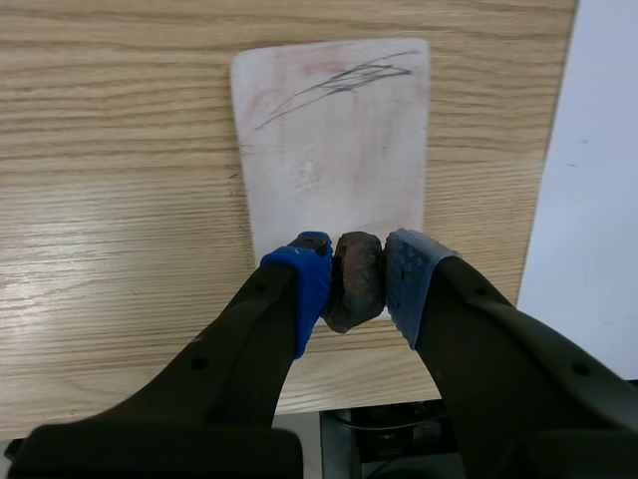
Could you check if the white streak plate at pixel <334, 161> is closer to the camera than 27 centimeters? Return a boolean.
true
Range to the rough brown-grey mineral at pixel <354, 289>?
It's 13 centimeters away.
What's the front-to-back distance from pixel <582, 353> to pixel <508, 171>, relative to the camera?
That's about 6 centimeters.
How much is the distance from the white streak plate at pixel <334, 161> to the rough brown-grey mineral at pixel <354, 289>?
I'd say 4 centimeters.
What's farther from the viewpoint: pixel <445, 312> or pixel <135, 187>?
Pixel <135, 187> is more distant.
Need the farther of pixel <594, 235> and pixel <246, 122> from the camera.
It's pixel <594, 235>.
